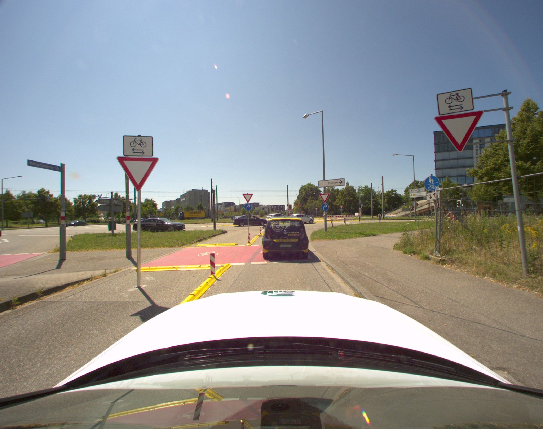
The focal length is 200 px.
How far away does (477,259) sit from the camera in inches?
180

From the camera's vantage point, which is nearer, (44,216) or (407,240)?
(407,240)

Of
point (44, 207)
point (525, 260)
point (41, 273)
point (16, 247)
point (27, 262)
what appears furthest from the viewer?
point (44, 207)

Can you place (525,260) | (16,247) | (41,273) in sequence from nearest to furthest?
(525,260) < (41,273) < (16,247)

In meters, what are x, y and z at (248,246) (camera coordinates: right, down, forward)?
(-1.28, 1.59, 9.79)

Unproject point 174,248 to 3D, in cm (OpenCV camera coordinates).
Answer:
(-474, 163, 953)

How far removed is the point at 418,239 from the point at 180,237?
12638 millimetres

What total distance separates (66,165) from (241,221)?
18.7 m

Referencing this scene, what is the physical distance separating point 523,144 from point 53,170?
3966cm

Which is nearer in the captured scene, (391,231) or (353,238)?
(353,238)

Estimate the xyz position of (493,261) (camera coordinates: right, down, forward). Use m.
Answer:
(4.61, 1.01, 4.30)

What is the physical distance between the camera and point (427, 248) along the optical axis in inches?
235

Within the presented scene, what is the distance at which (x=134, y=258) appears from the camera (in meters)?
7.46

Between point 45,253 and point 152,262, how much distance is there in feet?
22.4

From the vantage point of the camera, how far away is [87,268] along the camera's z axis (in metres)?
6.14

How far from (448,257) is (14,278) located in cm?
1077

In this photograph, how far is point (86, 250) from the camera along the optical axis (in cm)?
980

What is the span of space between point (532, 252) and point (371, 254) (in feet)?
12.1

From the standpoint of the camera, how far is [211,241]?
38.7 feet

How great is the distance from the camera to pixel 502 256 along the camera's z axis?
4010 millimetres

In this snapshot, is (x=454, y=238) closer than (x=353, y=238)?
Yes

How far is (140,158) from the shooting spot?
467cm

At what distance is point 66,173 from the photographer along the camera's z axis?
7.89 meters
